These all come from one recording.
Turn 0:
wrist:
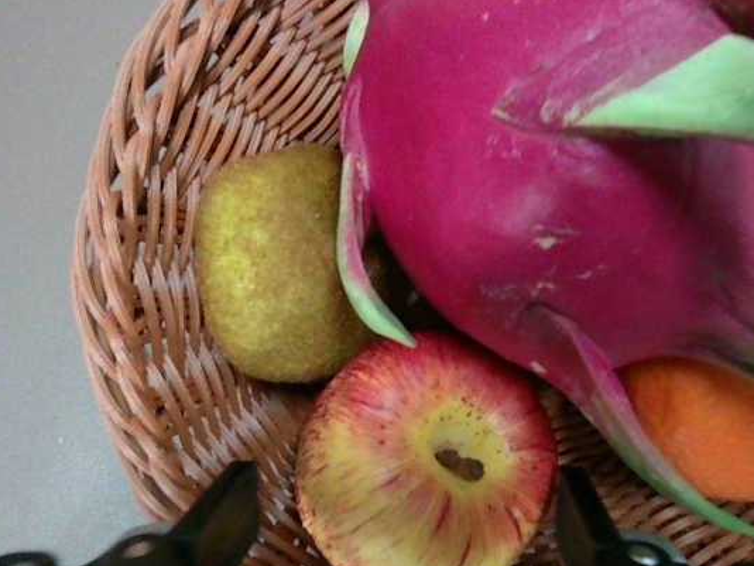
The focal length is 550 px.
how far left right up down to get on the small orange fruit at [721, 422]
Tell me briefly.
Slide 83 mm to the right and 30 mm up.
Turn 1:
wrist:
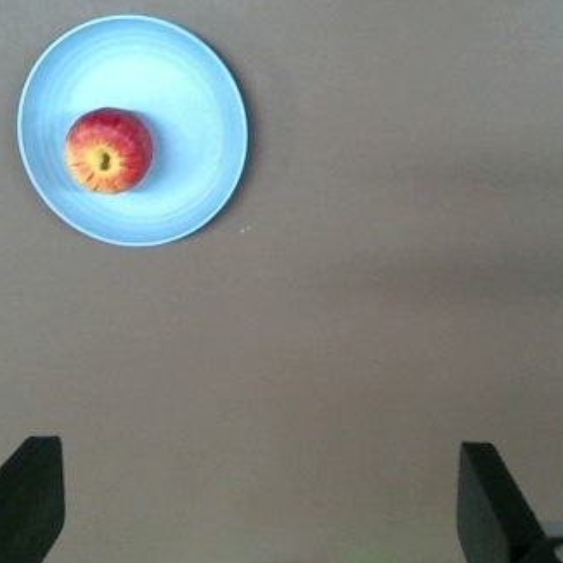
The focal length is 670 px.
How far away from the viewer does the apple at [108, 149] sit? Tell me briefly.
The depth is 538 mm.
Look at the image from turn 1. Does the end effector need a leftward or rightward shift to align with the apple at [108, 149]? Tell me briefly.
The apple at [108, 149]? left.
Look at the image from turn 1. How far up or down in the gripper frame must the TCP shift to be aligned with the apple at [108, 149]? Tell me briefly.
90 mm up relative to the gripper axis.
